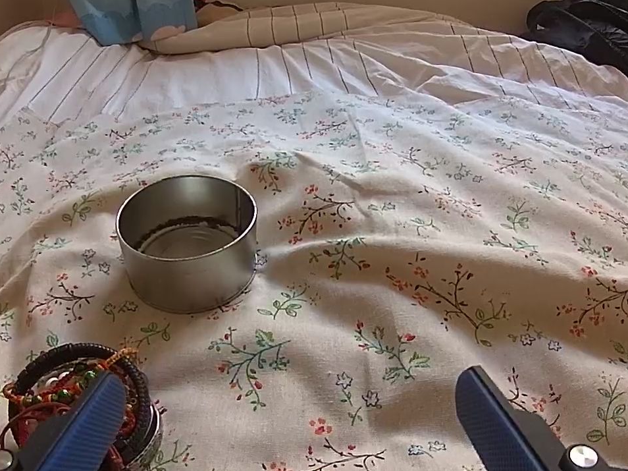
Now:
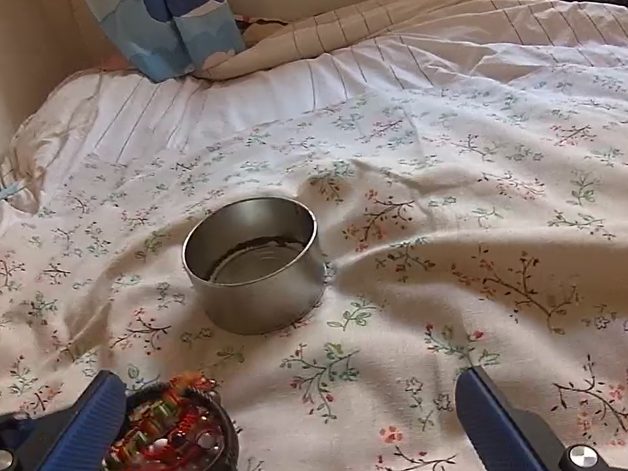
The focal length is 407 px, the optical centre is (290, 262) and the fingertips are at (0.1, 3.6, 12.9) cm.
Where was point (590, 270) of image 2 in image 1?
[521, 290]
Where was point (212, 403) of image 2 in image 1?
[140, 380]
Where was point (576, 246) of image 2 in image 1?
[512, 267]
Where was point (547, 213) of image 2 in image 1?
[483, 232]
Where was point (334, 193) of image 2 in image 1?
[273, 183]
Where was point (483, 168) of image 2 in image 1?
[424, 181]
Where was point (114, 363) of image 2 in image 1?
[33, 328]
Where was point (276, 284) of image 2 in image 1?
[210, 265]
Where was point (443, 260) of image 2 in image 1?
[378, 262]
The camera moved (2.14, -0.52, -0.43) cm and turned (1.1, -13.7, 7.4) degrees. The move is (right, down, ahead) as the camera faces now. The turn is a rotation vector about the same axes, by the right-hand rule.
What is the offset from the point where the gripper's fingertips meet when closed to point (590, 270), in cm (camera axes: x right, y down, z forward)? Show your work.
Same point in image 1: (521, 290)
Lens distortion: too large to triangulate
Depth by eye ~ 19.4 cm
Right of the camera ~ 18.0 cm
Down from the camera ~ 0.5 cm
From the fingertips = (right, down, depth) - fingertips = (18.0, 0.5, 19.4) - (0.1, 3.6, 12.9) = (17.9, -3.1, 6.5) cm
Is that point where the fingertips would close? no
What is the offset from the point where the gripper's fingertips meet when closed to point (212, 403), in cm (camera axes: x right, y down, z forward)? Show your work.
Same point in image 1: (140, 380)
Lens distortion: too large to triangulate
Depth by eye ~ 21.1 cm
Right of the camera ~ -4.3 cm
Down from the camera ~ 7.7 cm
From the fingertips = (right, down, depth) - fingertips = (-4.3, 7.7, 21.1) - (0.1, 3.6, 12.9) = (-4.4, 4.1, 8.2) cm
Is that point where the fingertips would close? no
